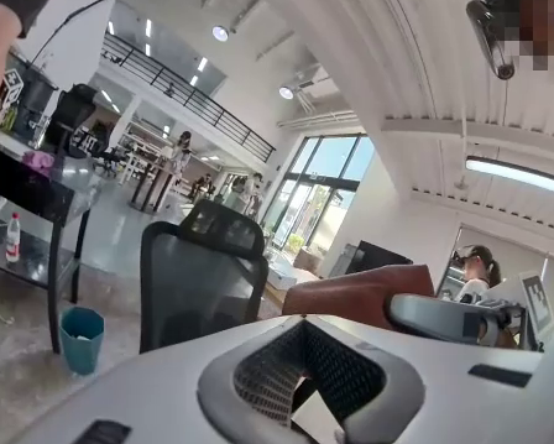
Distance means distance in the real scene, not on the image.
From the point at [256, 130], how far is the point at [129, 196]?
They're about 4.96 m apart.
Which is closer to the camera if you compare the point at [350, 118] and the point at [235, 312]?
The point at [235, 312] is nearer.
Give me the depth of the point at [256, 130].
Estimated at 6.58 m.
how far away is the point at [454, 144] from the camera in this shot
About 1.71 m from the camera.
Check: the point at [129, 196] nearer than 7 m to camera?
yes
